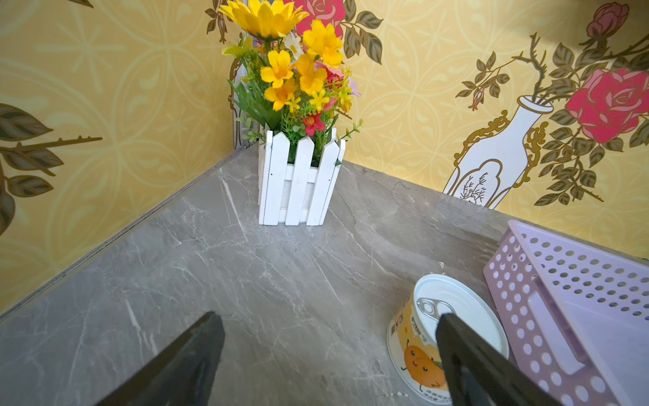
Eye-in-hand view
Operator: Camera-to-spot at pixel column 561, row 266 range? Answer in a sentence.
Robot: That's 29.9 centimetres.
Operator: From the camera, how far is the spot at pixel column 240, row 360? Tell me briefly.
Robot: Close to 18.1 centimetres.
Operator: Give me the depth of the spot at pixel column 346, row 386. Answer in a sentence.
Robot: It's roughly 18.3 centimetres from the lens.
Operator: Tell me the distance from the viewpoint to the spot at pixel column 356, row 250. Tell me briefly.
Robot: Maybe 30.4 centimetres.
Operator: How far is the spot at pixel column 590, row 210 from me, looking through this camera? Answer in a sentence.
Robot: It's 48.9 centimetres away.
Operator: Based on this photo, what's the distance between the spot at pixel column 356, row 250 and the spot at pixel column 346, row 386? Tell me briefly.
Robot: About 14.5 centimetres, straight-line.
